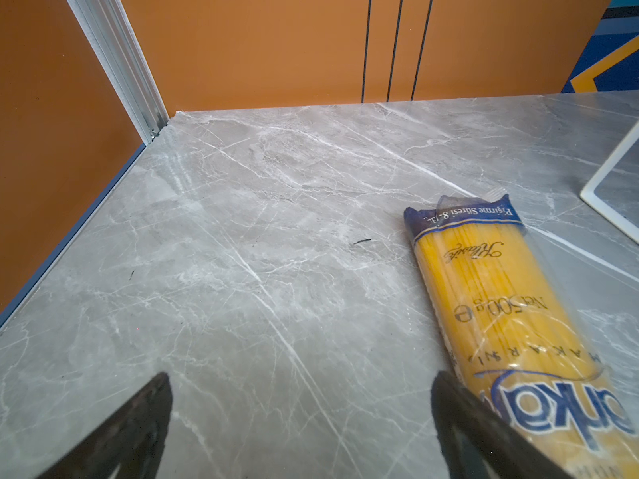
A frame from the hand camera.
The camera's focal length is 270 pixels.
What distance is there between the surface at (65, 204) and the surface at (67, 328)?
160 mm
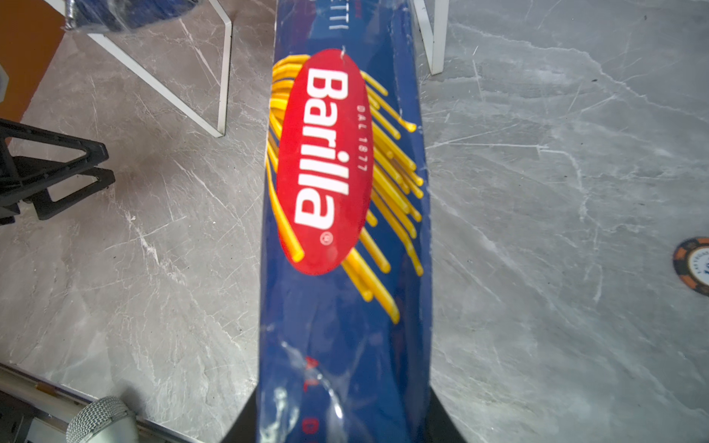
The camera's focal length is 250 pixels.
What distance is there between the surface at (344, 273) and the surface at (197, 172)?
358 mm
